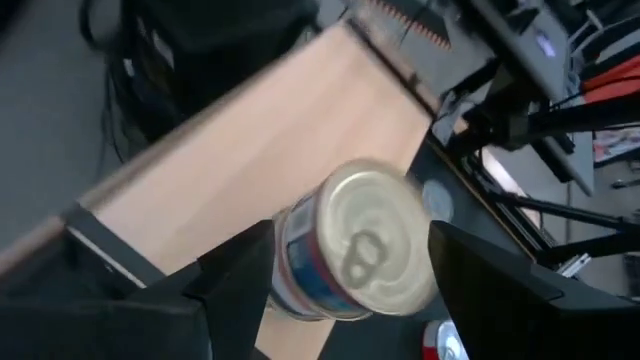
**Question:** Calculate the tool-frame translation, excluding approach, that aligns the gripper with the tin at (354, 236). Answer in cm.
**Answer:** Right: 0.6 cm / down: 2.6 cm.

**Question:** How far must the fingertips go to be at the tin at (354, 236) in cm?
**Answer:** 5.7 cm.

